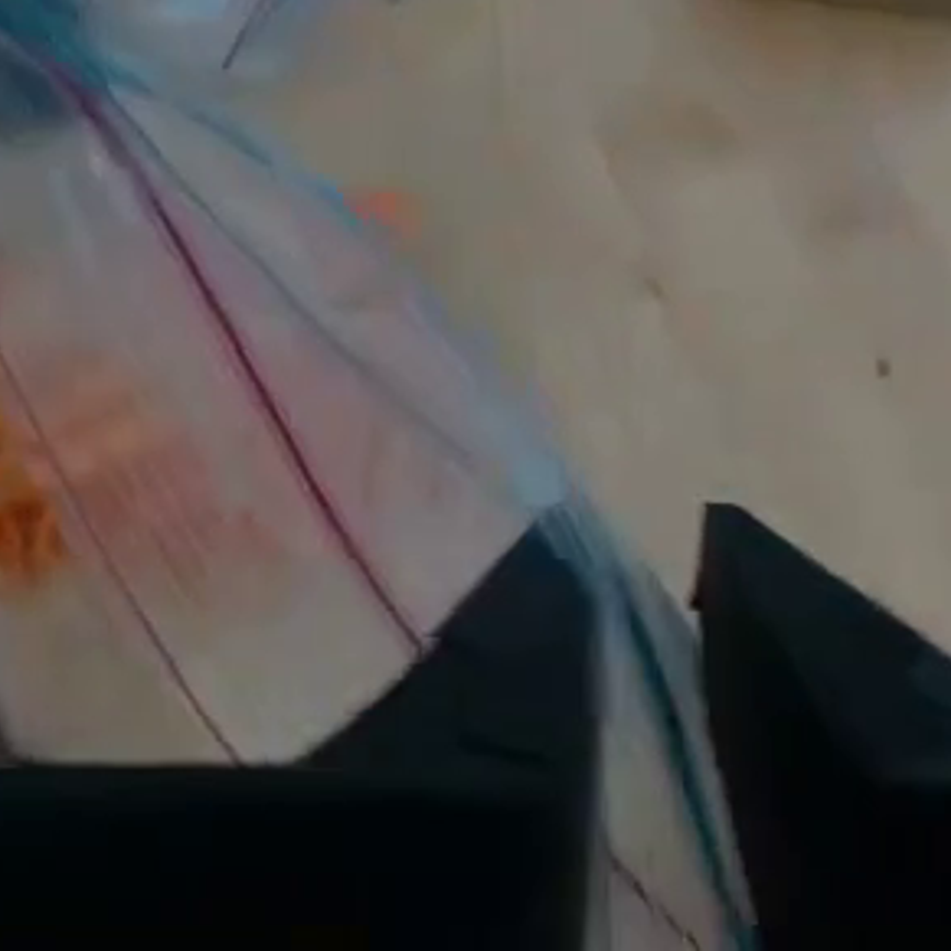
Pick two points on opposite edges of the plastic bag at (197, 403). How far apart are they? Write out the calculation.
Real size ~ 11.2 cm
Opposite edges: (63, 504), (392, 257)
Size in the image = sqrt((392 - 63)**2 + (504 - 257)**2) = 411 px
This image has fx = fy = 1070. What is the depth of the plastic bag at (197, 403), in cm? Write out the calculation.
Depth = focal length * real size / size in the image = 1070 * 11.2 / 411 = 29.2 cm
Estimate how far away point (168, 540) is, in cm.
27.4
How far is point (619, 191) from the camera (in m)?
0.33
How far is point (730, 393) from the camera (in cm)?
30.0
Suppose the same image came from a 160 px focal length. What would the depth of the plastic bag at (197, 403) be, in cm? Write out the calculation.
Depth = focal length * real size / size in the image = 160 * 11.2 / 411 = 4.4 cm
